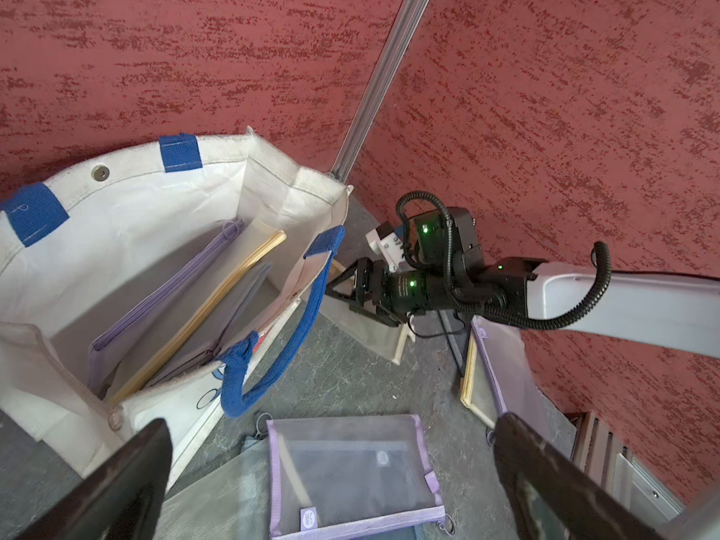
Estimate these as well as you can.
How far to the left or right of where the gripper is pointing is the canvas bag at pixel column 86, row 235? Left by 0.229 metres
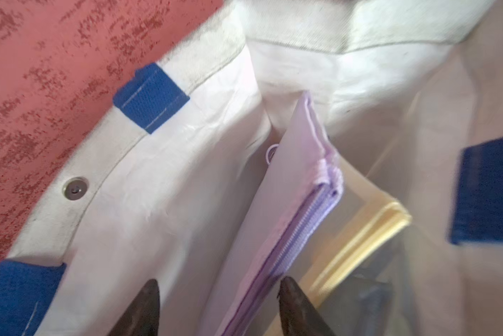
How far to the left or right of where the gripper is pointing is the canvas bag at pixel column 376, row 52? Right by 0.090 metres
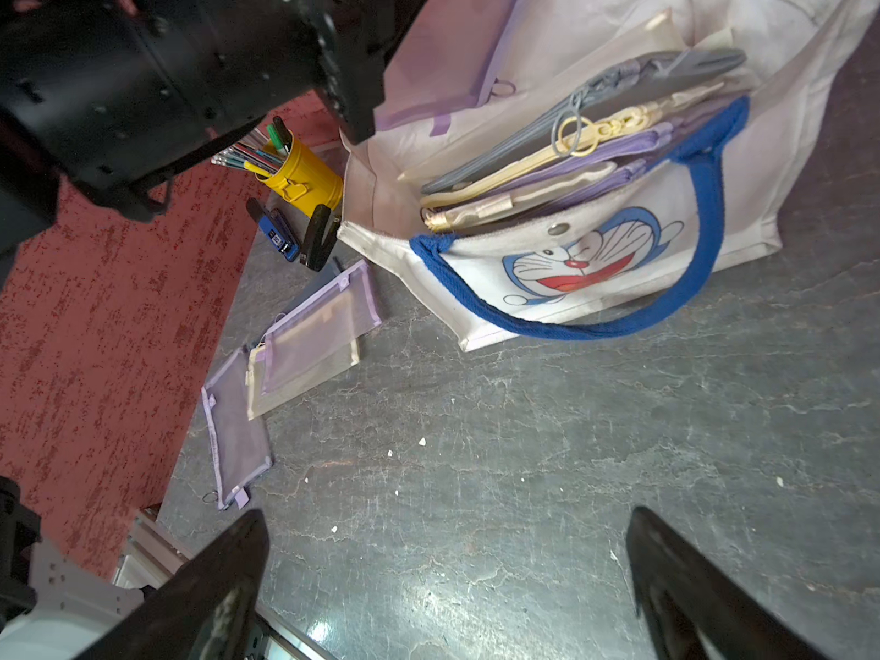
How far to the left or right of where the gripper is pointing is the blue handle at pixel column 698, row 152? Right by 0.126 metres
